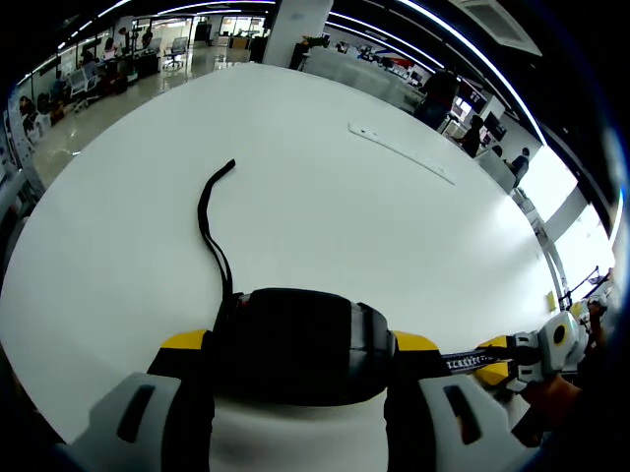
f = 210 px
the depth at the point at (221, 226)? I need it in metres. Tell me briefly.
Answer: The point at (221, 226) is at a depth of 0.168m.
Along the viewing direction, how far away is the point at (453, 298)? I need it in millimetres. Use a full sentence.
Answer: The estimated depth of the point at (453, 298) from the camera is 200mm.
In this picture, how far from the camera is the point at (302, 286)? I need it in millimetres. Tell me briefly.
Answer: Measured from the camera, the point at (302, 286) is 160mm away.
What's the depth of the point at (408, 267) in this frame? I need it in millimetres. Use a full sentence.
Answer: Looking through the camera, the point at (408, 267) is about 204mm away.
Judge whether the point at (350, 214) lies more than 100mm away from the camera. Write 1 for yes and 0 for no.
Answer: 1
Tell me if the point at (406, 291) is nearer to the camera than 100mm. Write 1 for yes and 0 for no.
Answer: 0
